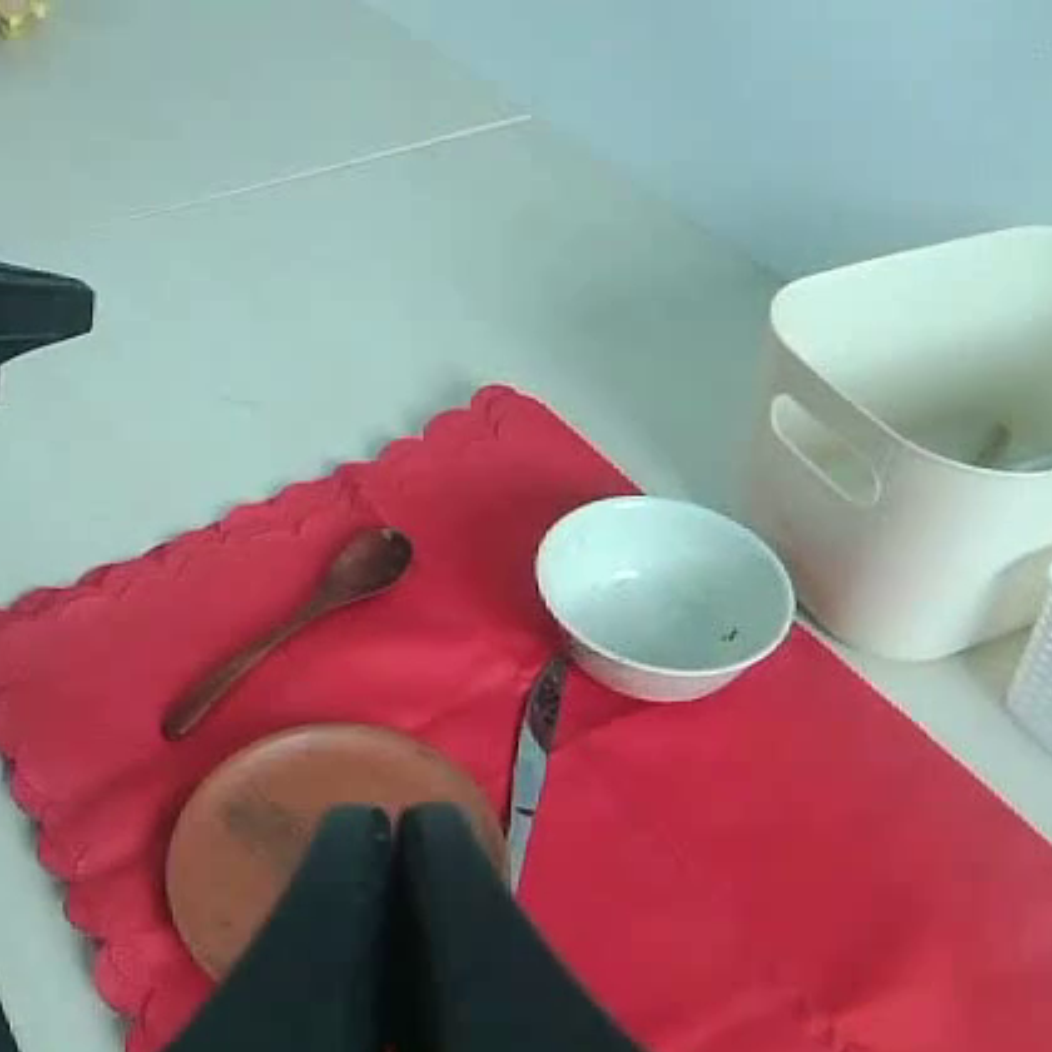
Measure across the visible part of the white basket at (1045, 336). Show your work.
Real span ≈ 23.4 cm
Edges: (970, 239), (970, 644)
Span in the image = 644 − 239 = 405 px
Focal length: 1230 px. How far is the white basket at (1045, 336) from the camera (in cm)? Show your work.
Depth = focal length × real span ÷ span in the image = 1230 × 23.4 ÷ 405 = 71.1 cm
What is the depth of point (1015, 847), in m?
0.56
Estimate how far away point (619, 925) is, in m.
0.54
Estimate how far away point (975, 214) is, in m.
0.80
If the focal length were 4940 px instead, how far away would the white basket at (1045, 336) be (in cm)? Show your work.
Depth = focal length × real span ÷ span in the image = 4940 × 23.4 ÷ 405 = 285.4 cm
